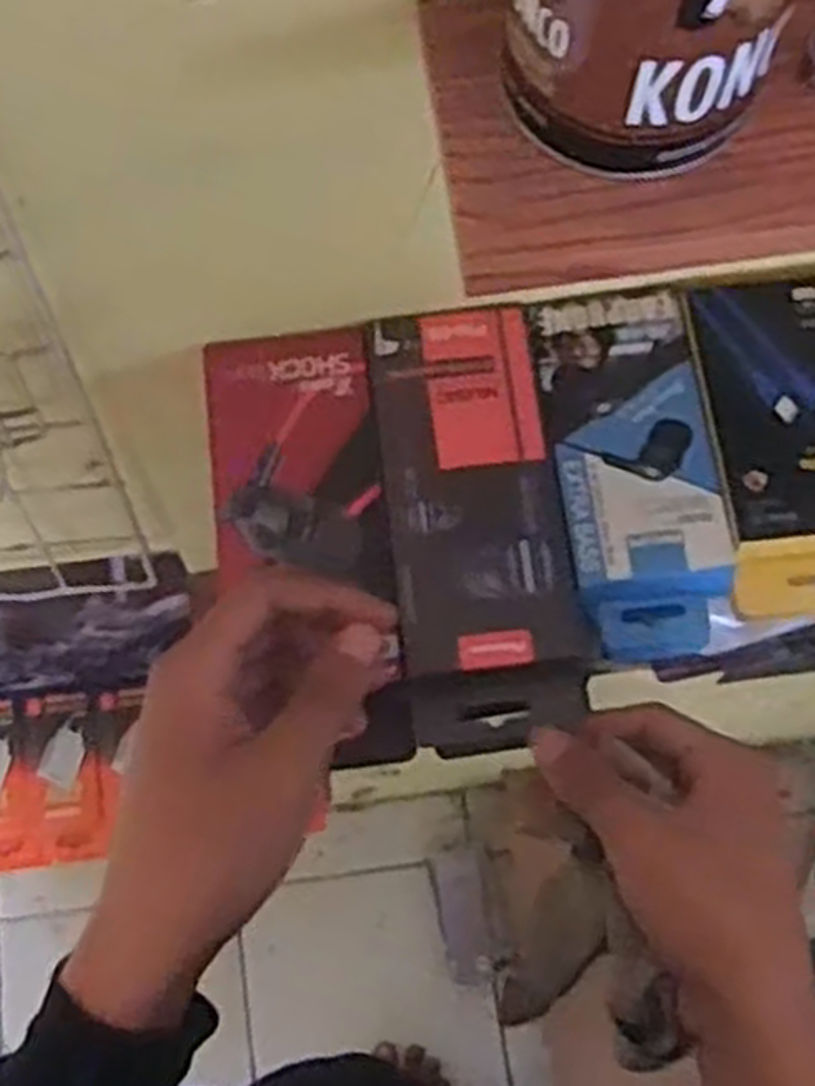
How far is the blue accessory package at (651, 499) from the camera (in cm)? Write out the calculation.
Edges: (601, 294), (674, 664)
Real size ≈ 16.2 cm
Apparent size = √((674 - 601)² + (664 - 294)²) = 377 px
Focal length ≈ 1210 px
Distance = focal length · real size / apparent size = 1210 · 16.2 / 377 = 52.0 cm
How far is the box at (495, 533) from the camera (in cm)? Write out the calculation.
Edges: (455, 311), (509, 751)
Real size ≈ 18.5 cm
Apparent size = √((509 - 455)² + (751 - 311)²) = 443 px
Distance = focal length · real size / apparent size = 1210 · 18.5 / 443 = 50.5 cm
